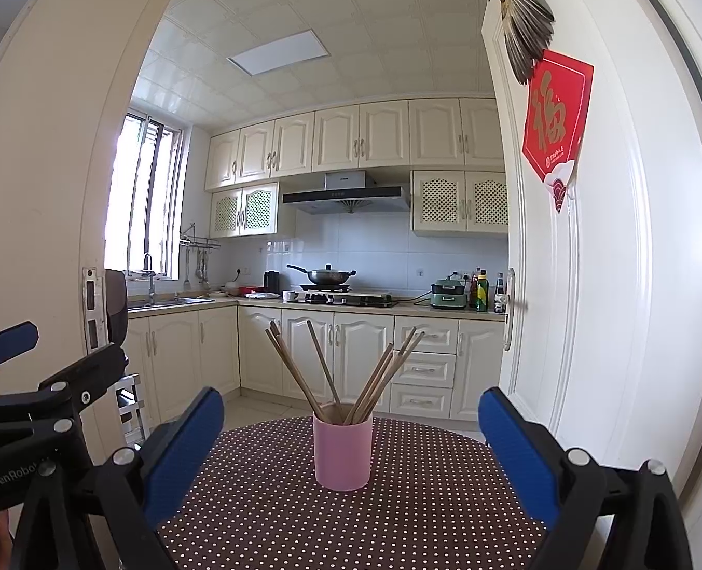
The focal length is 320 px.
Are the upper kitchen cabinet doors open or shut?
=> The upper cabinet doors are shut.
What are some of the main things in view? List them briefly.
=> Cup, chopsticks, table, cabinets, wok, stove, range hood, window
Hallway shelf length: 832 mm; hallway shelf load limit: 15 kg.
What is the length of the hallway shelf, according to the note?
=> 832 mm
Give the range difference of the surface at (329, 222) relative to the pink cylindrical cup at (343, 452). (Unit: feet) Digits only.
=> 5.9
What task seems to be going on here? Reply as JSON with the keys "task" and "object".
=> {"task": "reaching toward a cup of sticks on a table", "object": "pink cup"}
